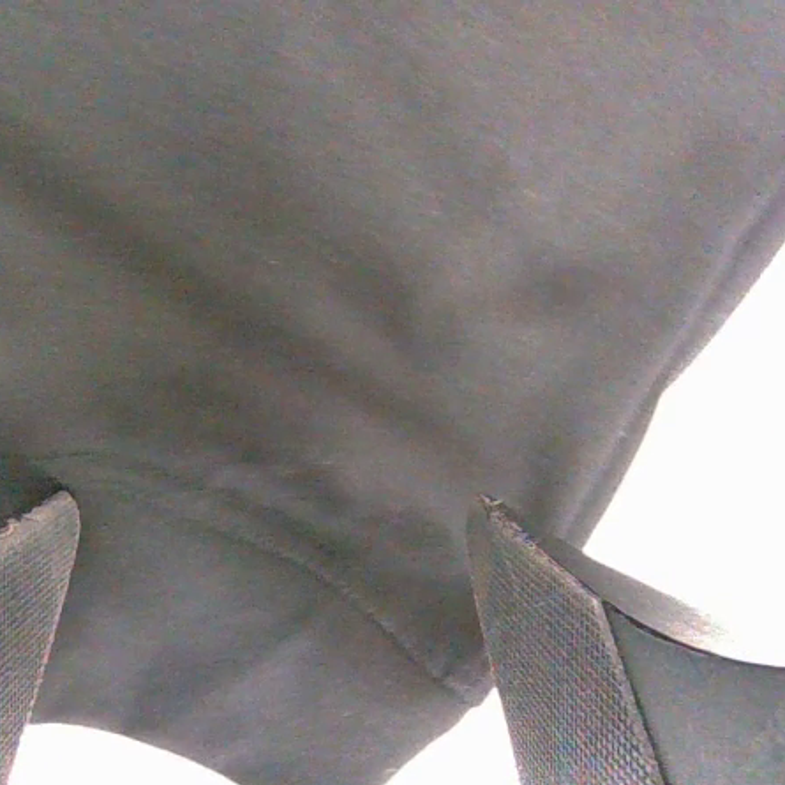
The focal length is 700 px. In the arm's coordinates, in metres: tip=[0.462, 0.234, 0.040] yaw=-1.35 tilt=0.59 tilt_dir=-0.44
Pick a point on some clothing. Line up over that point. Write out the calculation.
Clothing: at (246, 318)
Spot straight below the gripper: (237, 462)
Error right in the image ≈ 0.003 m
Error up in the image ≈ 0.035 m
Image right, in the arm's axes = (cos(yaw), sin(yaw)) = (cos(-1.35), sin(-1.35)) = (0.219, -0.976)
Image up, in the arm's axes = (-sin(yaw), cos(yaw)) = (0.976, 0.219)
Move = error right · image right + error up · image up = 0.003 · (0.219, -0.976) + 0.035 · (0.976, 0.219) = (0.035, 0.005) m
New position = tip + move = (0.462, 0.234) + (0.035, 0.005) = (0.497, 0.239) m
Length of the move = √(0.035² + 0.005²) = 0.035 m
Lined up before moving (within 0.02 m)? 0.035 ≥ 0.02, so no
